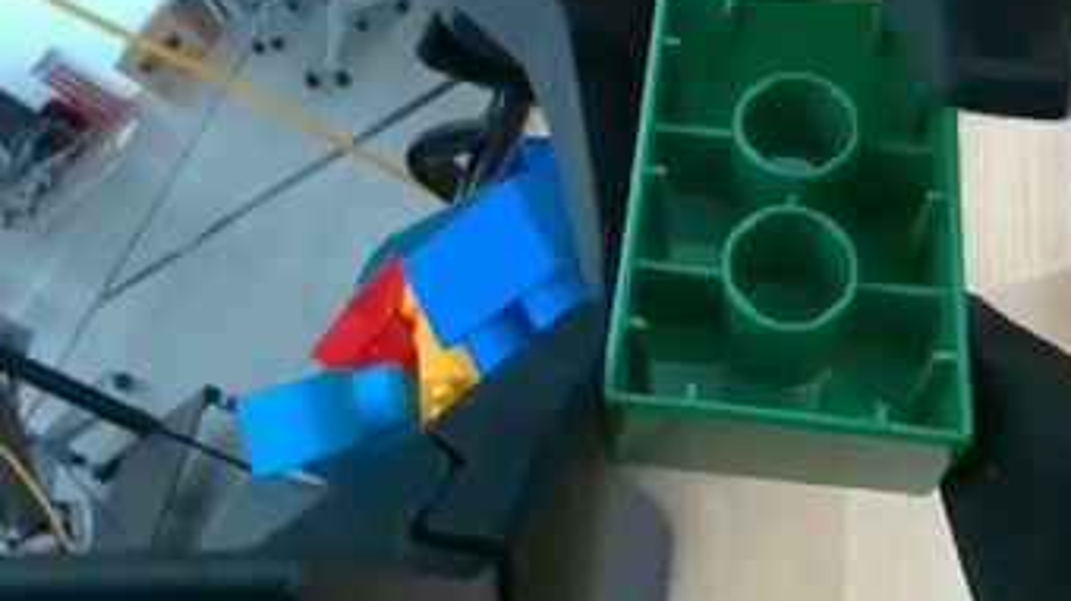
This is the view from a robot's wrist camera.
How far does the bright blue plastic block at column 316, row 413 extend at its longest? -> about 6.5 cm
